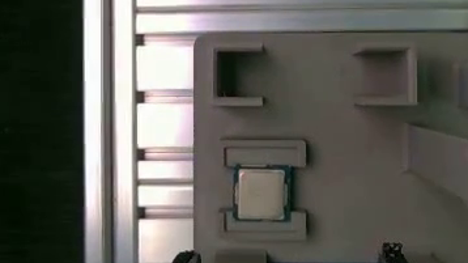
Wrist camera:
> the small square cpu how wide
Use a full sentence.
The width across the small square cpu works out to 3.7 cm.
> Where along the depth axis is the small square cpu, counting from the camera? Use a full sentence.
Looking through the camera, the small square cpu is about 33.6 cm away.
